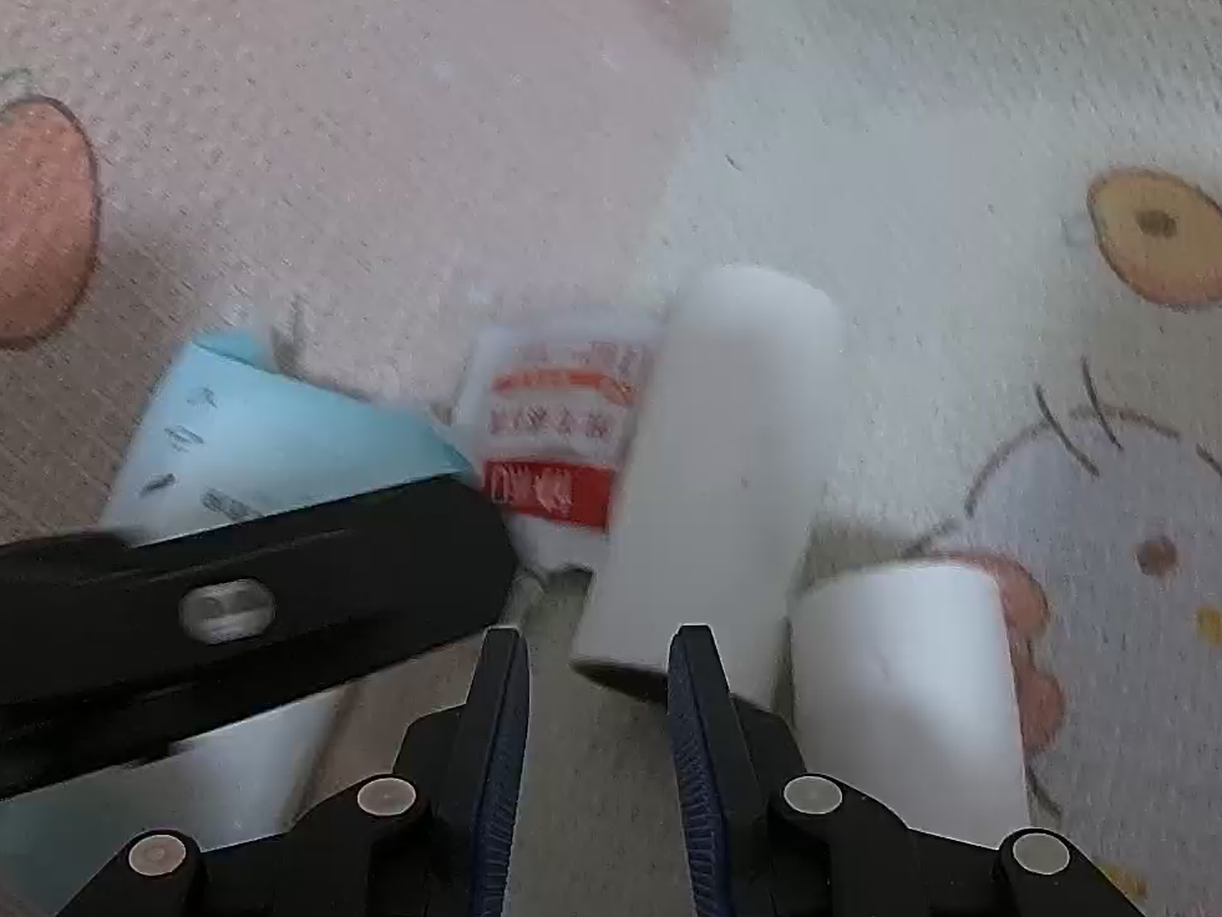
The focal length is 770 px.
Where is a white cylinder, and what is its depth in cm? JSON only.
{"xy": [739, 419], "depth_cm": 16.7}
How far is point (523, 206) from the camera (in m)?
0.24
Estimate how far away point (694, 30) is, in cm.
25.0
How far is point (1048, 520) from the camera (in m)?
0.15
